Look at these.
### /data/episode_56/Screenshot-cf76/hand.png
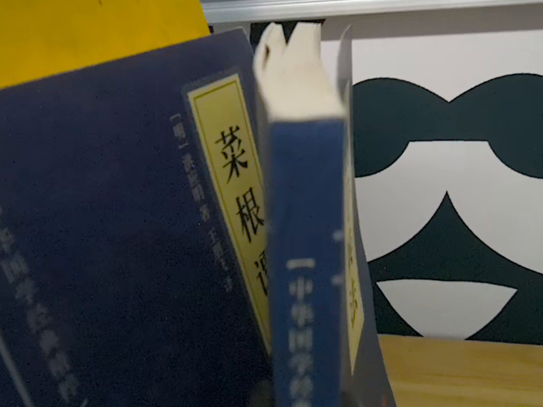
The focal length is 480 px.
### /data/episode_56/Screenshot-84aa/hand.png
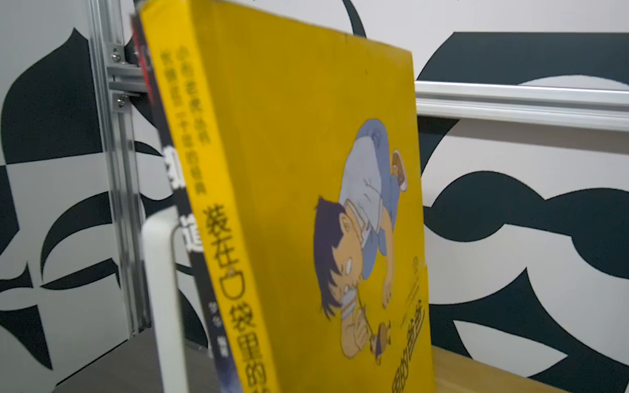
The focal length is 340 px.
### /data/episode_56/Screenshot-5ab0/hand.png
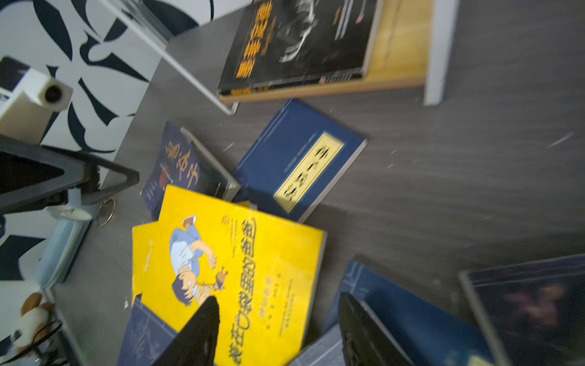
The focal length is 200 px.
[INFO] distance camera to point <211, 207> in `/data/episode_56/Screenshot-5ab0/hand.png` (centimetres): 23.0
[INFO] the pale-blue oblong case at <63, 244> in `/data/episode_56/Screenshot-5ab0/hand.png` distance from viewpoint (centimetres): 46.6
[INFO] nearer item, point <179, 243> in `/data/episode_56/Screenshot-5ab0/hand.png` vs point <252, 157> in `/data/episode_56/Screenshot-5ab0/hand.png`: point <179, 243> in `/data/episode_56/Screenshot-5ab0/hand.png`
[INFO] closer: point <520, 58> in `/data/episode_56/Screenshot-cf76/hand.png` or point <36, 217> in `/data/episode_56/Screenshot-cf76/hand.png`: point <36, 217> in `/data/episode_56/Screenshot-cf76/hand.png`
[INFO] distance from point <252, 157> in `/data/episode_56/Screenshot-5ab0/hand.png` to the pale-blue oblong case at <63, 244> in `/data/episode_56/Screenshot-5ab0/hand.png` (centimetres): 51.6
